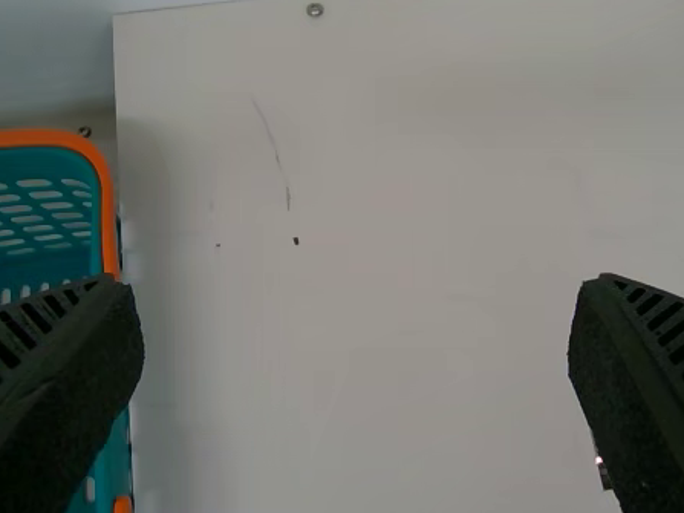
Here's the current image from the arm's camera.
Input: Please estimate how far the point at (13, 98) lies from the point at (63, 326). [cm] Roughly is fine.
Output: approx. 61 centimeters
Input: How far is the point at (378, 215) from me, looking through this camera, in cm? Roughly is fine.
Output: approx. 47 centimeters
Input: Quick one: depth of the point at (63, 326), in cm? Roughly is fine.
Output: approx. 10 centimeters
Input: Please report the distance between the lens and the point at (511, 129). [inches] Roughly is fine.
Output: approx. 19 inches
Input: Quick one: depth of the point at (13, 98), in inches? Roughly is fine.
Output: approx. 24 inches
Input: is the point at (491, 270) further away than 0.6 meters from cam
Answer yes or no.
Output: no
